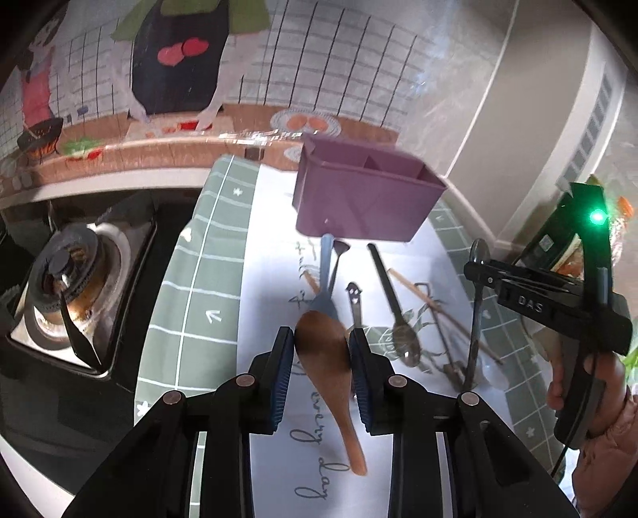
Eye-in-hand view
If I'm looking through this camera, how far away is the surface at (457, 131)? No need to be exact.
The camera is 37cm from the surface at (457, 131).
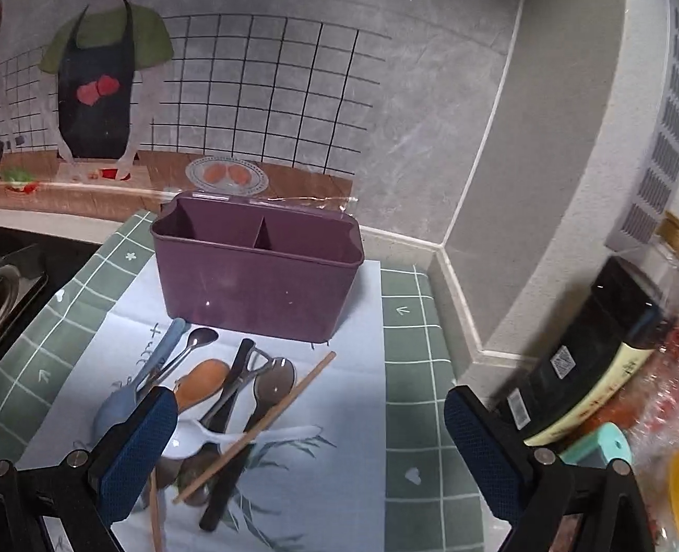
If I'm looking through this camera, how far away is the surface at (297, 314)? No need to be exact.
The camera is 30cm from the surface at (297, 314).
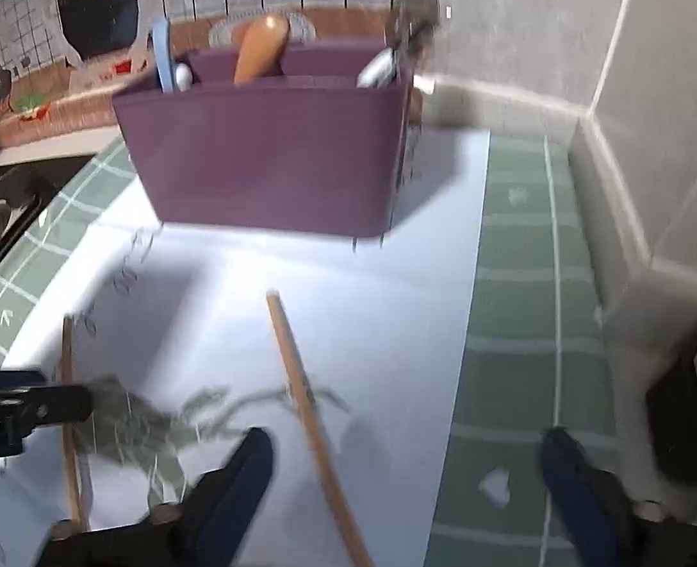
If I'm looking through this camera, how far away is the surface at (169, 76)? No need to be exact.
The camera is 23cm from the surface at (169, 76).
